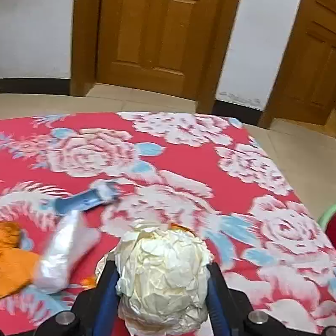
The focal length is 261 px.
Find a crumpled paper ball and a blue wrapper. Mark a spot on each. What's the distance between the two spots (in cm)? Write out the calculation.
Crumpled paper ball: at (163, 282), depth ≈ 9.3 cm
Blue wrapper: at (87, 199), depth ≈ 24.8 cm
Difference in the image plane ≈ 8.2 cm
Depth difference = 24.8 - 9.3 = 15.5 cm
Total distance = sqrt(difference in the image plane^2 + depth difference^2) = sqrt(8.2^2 + 15.5^2) = 17.5 cm
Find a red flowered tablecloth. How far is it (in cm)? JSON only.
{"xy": [253, 218], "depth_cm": 27.8}
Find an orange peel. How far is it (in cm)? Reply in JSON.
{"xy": [3, 260], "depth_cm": 17.8}
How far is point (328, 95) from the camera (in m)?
1.84
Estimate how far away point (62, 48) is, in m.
1.40
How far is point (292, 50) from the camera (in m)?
1.30
